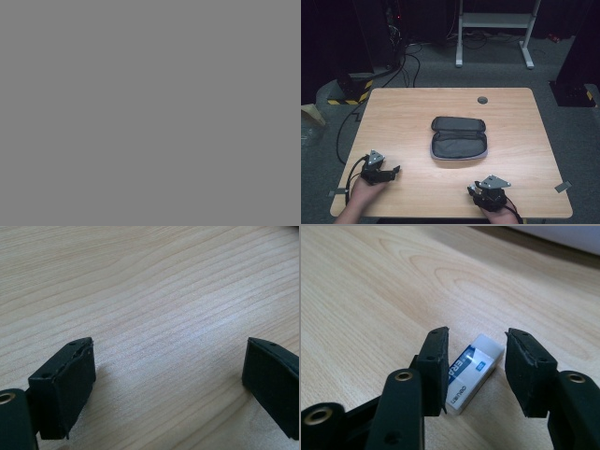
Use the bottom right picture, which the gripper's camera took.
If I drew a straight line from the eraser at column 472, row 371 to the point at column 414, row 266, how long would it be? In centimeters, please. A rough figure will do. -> Roughly 11 centimeters.
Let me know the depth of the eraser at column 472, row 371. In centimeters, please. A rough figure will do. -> 11 centimeters or so.
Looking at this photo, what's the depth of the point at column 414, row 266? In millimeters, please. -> Maybe 173 millimeters.
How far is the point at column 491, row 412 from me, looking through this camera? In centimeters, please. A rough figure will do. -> Depth: 10 centimeters.
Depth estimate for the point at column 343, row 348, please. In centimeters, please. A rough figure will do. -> It's about 14 centimeters away.
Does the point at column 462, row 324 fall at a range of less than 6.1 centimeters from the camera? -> nope
